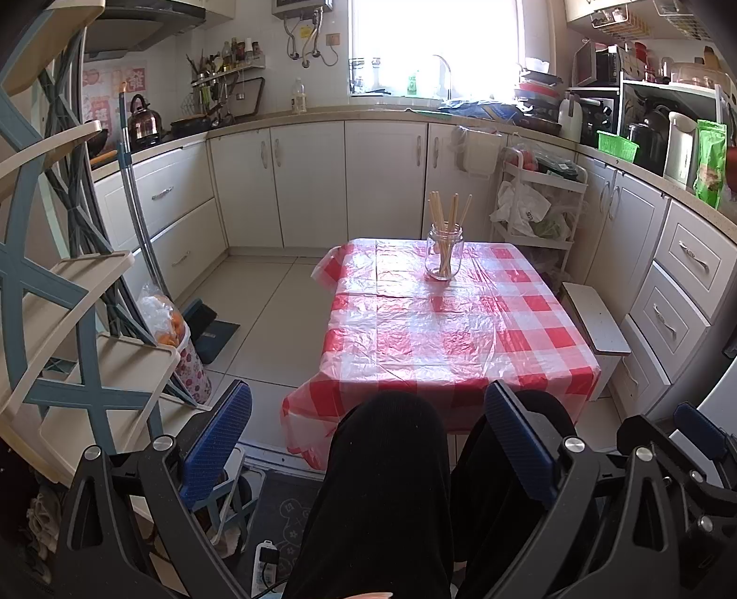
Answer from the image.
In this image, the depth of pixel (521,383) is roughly 0.40 metres.
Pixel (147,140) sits 0.97 metres from the camera.
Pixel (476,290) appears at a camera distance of 0.61 metres.
